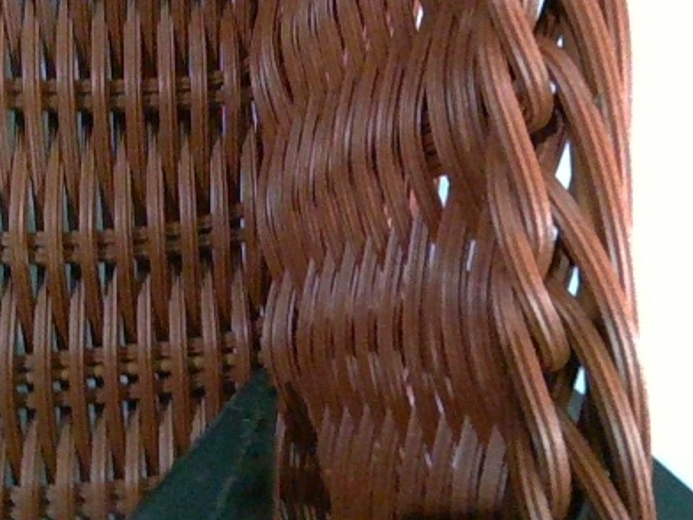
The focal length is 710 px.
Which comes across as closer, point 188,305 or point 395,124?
point 395,124

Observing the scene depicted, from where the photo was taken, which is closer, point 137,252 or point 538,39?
point 538,39

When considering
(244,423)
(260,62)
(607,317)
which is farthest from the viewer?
(260,62)

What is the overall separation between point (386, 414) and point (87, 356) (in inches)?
2.61

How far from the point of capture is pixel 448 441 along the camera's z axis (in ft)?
0.245

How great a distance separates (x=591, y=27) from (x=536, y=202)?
0.056 feet

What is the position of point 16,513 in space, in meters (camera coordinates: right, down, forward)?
(-0.060, 0.046, 0.128)

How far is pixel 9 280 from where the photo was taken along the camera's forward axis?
128 mm

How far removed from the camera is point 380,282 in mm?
87

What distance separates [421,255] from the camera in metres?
0.077

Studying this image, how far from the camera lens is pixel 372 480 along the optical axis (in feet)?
0.299

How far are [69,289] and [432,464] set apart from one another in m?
0.081

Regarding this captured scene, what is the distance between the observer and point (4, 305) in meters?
0.128

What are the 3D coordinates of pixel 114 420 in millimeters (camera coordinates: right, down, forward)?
(-42, 29, 129)

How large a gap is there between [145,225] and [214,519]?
73mm

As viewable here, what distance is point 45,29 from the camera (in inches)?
4.96

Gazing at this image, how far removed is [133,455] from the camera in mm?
130

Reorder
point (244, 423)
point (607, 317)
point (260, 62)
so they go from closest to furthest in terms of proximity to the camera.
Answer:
point (607, 317) < point (244, 423) < point (260, 62)

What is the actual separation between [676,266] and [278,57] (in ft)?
0.324

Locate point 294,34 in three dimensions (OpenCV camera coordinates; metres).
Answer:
(-0.008, -0.035, 0.108)

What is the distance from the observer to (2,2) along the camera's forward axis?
125 mm

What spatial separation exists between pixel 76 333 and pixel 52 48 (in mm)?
52

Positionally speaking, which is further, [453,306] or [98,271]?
[98,271]
